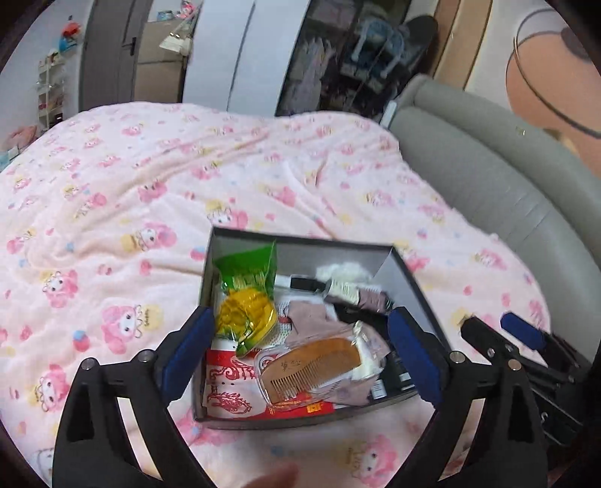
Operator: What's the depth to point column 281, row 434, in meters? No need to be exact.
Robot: 0.20 meters.
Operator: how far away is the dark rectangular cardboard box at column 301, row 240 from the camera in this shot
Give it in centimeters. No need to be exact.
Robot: 33 centimeters.
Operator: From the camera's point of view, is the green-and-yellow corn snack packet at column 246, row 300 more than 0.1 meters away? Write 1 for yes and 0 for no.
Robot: 1
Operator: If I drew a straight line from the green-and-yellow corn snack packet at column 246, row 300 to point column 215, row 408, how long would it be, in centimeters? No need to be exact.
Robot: 12 centimeters.
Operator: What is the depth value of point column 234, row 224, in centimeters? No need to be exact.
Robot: 43 centimeters.
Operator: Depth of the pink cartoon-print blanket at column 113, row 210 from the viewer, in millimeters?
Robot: 349 millimeters.
